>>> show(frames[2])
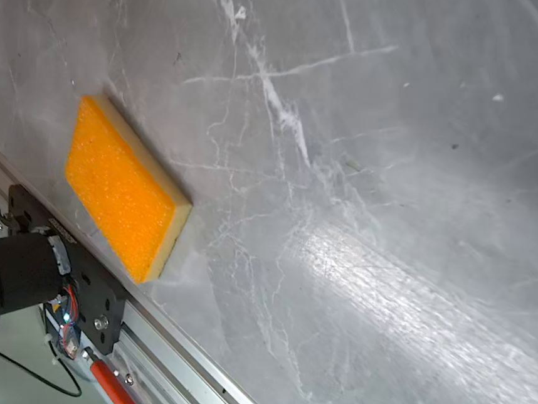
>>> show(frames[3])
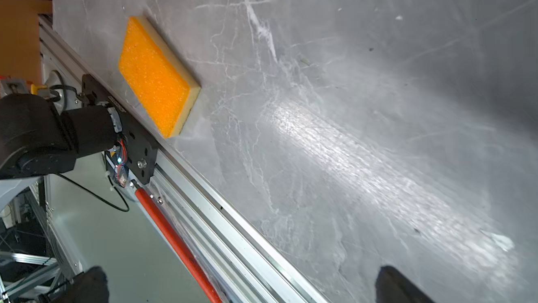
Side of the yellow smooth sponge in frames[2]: left.
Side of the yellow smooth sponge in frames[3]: left.
